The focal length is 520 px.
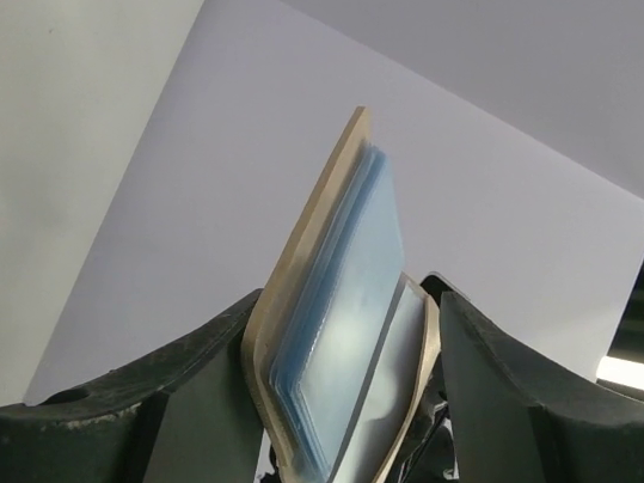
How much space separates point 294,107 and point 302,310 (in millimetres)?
720

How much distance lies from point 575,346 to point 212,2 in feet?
2.73

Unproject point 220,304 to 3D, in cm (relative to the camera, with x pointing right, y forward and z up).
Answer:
(-14.0, 74.8, -8.8)

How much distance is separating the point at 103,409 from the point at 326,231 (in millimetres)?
68

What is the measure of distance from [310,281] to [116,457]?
0.06 metres

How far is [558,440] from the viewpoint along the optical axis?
44 mm

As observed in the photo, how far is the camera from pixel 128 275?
72.0 cm

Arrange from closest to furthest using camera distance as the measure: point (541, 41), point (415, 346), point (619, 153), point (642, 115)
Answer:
point (415, 346)
point (541, 41)
point (642, 115)
point (619, 153)

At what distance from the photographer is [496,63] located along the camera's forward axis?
0.73 meters

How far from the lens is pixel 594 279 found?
920 mm

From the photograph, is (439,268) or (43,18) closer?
(43,18)

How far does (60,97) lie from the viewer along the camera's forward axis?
369 millimetres

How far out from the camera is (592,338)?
0.91m

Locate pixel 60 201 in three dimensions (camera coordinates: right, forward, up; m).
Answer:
(-0.224, 0.472, 0.035)

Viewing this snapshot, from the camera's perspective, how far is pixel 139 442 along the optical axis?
64 millimetres

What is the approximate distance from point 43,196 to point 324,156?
1.487ft

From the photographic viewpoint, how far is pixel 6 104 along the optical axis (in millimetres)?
299

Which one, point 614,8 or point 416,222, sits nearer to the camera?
point 614,8

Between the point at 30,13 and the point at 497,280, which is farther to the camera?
the point at 497,280

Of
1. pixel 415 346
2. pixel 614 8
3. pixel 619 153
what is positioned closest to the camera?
pixel 415 346

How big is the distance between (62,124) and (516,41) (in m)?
0.56

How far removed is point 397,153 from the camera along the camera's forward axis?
836 mm

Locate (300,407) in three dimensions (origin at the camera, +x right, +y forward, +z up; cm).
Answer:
(-0.4, 11.5, -3.6)
